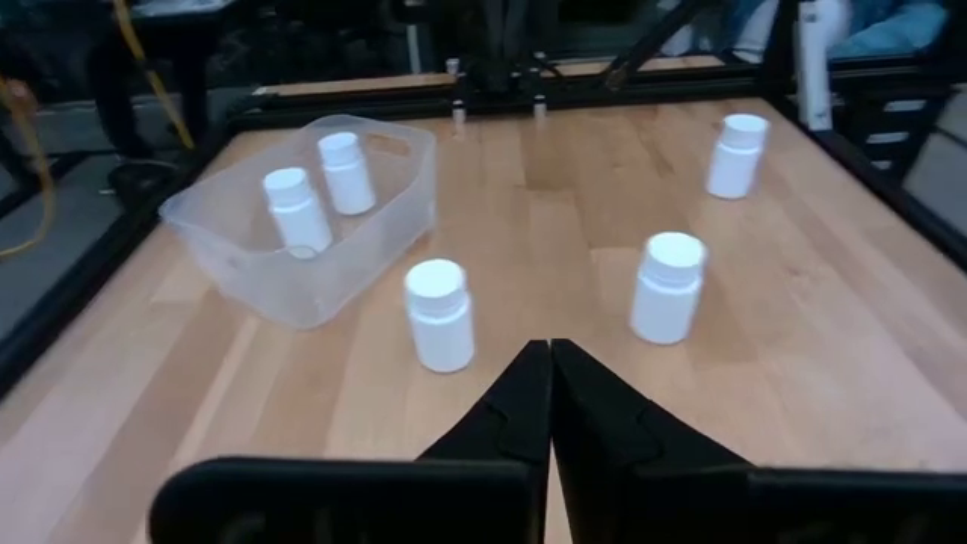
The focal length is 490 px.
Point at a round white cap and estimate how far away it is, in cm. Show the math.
Position in the image: (747, 127)
Endpoints: (724, 126), (765, 136)
Size in pixels = √((765 − 724)² + (136 − 126)²) = 42 px
True size ≈ 3.7 cm
Distance from the camera = focal length × true size / size in pixels = 490 × 3.7 / 42 = 43.2 cm
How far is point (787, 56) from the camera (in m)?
0.61
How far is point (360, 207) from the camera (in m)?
0.48
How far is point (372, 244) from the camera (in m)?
0.39
